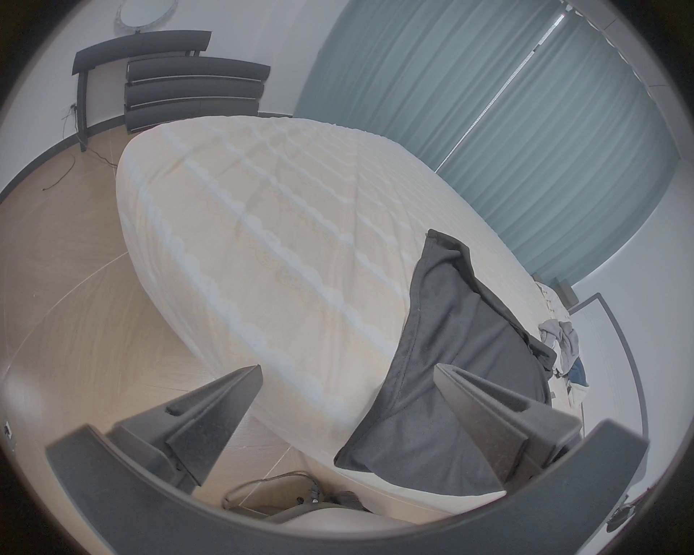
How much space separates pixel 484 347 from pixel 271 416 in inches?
12.01

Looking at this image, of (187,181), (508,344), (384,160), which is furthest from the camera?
(384,160)

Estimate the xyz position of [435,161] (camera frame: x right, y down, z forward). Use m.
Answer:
(0.735, -0.960, 1.314)

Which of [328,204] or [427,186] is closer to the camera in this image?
[328,204]

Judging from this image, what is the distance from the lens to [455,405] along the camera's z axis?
0.214ft

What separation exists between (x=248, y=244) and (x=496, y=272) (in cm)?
67.2

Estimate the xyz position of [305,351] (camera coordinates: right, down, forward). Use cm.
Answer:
(-3.1, 5.8, 13.8)

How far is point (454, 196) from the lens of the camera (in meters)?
0.919

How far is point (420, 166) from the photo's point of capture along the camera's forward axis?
0.927m

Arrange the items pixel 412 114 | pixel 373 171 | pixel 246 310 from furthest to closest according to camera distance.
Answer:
pixel 412 114 → pixel 373 171 → pixel 246 310

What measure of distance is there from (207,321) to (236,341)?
0.102ft

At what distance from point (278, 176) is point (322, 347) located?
9.23 inches

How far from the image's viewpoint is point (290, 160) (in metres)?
0.282

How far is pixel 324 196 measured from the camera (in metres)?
0.262

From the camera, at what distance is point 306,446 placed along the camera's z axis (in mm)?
124

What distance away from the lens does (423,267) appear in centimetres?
26.9

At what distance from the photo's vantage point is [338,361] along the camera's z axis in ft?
0.475

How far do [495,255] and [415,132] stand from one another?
1.274 m

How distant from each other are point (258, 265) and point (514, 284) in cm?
84.5

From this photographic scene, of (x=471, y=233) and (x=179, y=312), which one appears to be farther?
(x=471, y=233)

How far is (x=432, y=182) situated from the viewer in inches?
31.27

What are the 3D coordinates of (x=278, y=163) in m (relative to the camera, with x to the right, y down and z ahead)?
(-0.107, -0.180, 0.260)

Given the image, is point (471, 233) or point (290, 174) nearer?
point (290, 174)
